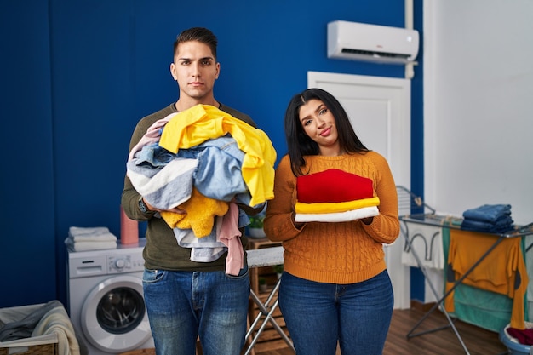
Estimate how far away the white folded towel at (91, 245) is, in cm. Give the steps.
Opposite edges: (64, 243), (117, 246)
Physical span ≈ 33.4 cm
Apparent span = √((117 − 64)² + (246 − 243)²) = 53 px
Focal length ≈ 500 px
Depth = focal length × physical span / apparent span = 500 × 33.4 / 53 = 315.1 cm
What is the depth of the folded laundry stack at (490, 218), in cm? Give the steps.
Opposite edges: (462, 221), (513, 221)
Physical span ≈ 32.9 cm
Apparent span = 513 − 462 = 51 px
Depth = focal length × physical span / apparent span = 500 × 32.9 / 51 = 322.5 cm
